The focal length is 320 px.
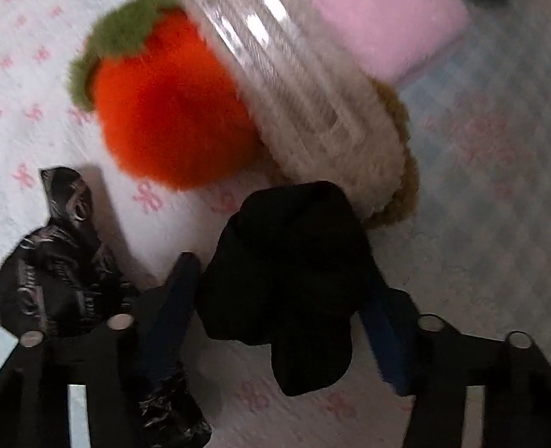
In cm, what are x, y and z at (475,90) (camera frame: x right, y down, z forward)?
(11.2, -7.1, 14.1)

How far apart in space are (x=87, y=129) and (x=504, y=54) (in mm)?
250

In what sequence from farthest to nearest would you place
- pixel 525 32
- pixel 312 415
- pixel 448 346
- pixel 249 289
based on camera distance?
pixel 525 32 > pixel 312 415 > pixel 249 289 > pixel 448 346

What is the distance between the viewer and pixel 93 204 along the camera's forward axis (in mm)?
132

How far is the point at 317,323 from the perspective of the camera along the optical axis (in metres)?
0.096

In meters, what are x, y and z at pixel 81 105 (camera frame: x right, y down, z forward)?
(-0.101, -0.058, 0.135)

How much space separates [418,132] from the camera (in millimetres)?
137

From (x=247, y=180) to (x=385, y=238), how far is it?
6.4 centimetres

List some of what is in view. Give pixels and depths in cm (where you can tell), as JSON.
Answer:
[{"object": "folded pink cloth", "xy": [392, 16]}, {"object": "clear plastic tube", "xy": [261, 36]}, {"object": "orange plush fruit", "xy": [167, 105]}, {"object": "checked cloth", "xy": [539, 183], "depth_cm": 13.5}]

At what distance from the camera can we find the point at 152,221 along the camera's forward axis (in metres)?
0.132

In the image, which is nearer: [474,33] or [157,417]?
[157,417]

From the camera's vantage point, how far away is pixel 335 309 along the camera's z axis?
0.090 meters

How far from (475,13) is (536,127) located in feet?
0.284

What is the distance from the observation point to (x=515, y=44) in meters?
0.145

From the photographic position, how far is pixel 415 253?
13.1 cm

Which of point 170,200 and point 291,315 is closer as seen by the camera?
point 291,315

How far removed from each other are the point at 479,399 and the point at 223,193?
164mm

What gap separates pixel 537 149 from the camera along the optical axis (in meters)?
0.137
